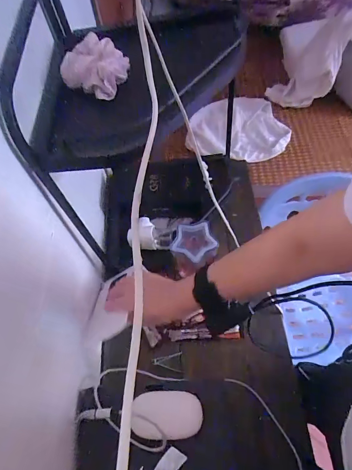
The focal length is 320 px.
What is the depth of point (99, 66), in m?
0.429
